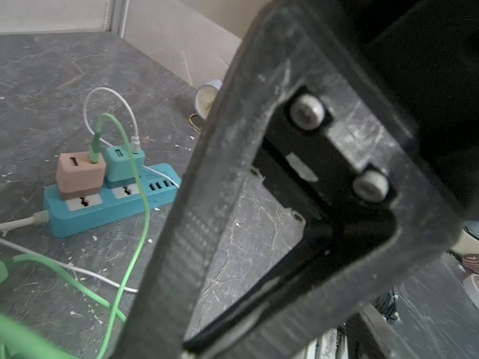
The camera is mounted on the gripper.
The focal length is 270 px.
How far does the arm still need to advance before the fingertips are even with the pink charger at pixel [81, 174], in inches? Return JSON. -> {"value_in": 7.5}
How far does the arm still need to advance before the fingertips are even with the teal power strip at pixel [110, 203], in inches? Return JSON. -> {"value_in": 8.1}
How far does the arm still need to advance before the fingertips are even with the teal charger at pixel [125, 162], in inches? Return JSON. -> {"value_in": 9.0}
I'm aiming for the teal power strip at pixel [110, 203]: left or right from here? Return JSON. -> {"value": "left"}
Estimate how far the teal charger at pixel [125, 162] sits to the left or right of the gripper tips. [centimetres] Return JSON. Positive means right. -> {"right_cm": -16.5}
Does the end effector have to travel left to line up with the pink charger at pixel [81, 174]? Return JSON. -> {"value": true}
